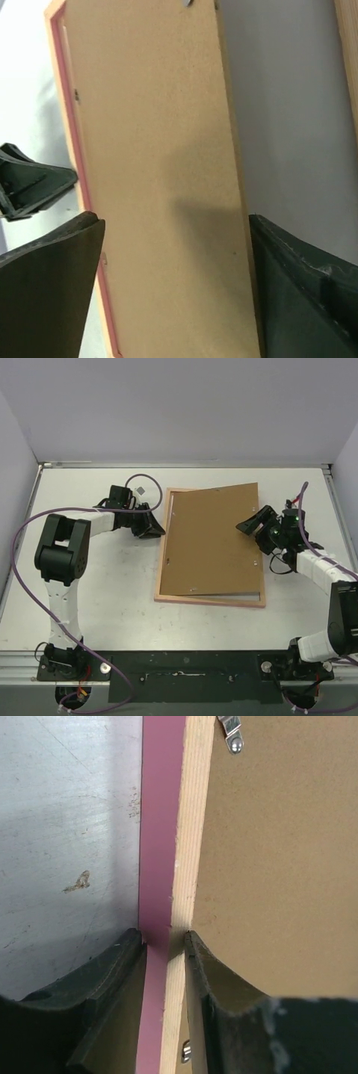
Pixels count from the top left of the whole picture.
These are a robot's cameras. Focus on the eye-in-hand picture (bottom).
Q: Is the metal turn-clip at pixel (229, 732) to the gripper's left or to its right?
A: Right.
